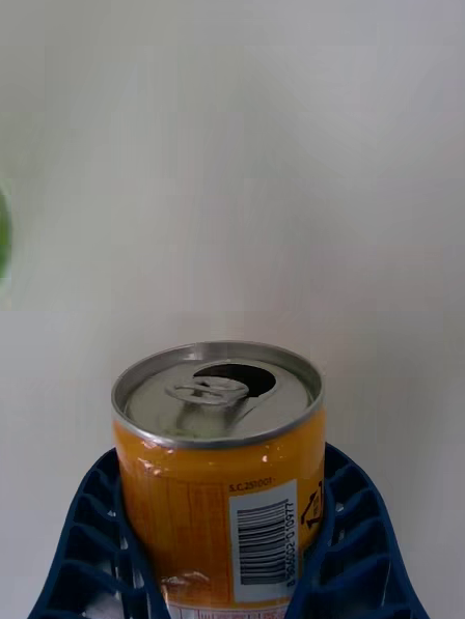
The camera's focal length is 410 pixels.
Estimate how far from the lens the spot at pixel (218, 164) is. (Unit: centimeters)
Depth: 16.5 cm.
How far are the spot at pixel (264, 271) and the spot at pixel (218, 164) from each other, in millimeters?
Best guess: 48 mm.
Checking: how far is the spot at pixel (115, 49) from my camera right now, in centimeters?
I'd say 17.6 cm.
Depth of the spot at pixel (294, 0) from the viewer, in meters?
The camera is 0.154 m from the spot at pixel (294, 0).
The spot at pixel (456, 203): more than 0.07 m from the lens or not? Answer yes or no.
Yes.
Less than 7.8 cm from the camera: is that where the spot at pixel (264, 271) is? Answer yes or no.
No.
